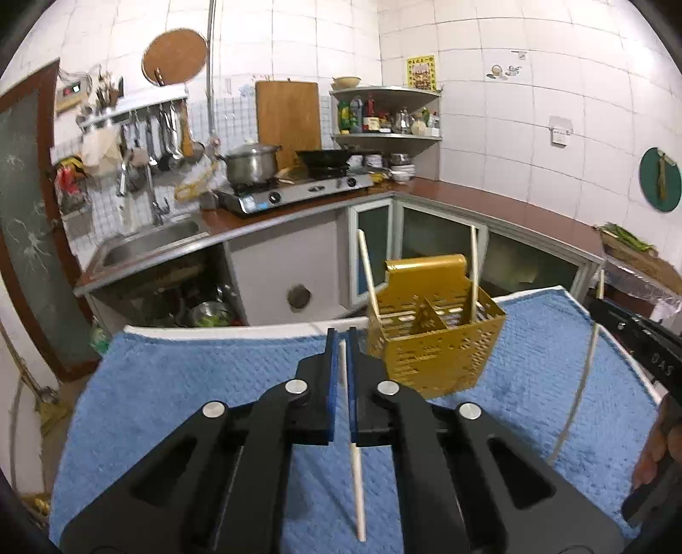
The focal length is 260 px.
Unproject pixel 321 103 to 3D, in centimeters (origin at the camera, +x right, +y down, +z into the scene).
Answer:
(-12.5, -111.5, 148.7)

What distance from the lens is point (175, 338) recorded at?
39.9cm

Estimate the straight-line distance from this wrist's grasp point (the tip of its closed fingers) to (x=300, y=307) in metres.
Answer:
1.214

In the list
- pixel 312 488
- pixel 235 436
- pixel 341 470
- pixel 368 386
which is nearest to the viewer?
pixel 235 436

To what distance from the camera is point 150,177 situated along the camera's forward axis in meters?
0.929

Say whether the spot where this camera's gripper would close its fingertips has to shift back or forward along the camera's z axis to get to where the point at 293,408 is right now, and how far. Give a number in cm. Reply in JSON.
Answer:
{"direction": "back", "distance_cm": 6.0}

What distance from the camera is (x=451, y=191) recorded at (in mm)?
1400

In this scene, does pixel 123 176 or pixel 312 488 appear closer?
pixel 312 488

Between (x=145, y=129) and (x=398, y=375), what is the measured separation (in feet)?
4.695

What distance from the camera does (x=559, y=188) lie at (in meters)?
1.054

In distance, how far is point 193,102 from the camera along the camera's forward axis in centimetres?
99.9

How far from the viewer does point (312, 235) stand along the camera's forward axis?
120.7 cm

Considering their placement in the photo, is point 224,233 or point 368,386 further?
point 224,233

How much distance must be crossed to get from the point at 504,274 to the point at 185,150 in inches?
64.82

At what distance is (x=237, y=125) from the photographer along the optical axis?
1.225m

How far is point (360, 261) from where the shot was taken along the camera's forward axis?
1.411 m

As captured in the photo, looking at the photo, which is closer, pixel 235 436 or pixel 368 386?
pixel 235 436

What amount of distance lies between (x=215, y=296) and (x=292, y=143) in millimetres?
997

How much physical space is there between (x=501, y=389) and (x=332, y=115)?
1.797 metres

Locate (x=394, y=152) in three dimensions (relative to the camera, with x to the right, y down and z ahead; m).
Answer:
(0.407, -0.899, 1.814)

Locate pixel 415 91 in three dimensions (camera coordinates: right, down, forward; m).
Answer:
(0.475, -1.138, 1.330)

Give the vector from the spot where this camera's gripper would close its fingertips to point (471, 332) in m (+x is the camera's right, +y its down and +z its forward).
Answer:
(0.140, 0.030, 0.122)

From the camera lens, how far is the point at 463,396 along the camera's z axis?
0.302 metres

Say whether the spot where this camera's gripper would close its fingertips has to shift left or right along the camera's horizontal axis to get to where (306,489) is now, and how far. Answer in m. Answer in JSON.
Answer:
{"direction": "left", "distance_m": 0.035}

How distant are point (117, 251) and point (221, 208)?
0.568m

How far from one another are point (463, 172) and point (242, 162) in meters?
1.361

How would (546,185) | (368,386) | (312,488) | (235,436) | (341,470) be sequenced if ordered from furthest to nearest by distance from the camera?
(546,185), (341,470), (312,488), (368,386), (235,436)
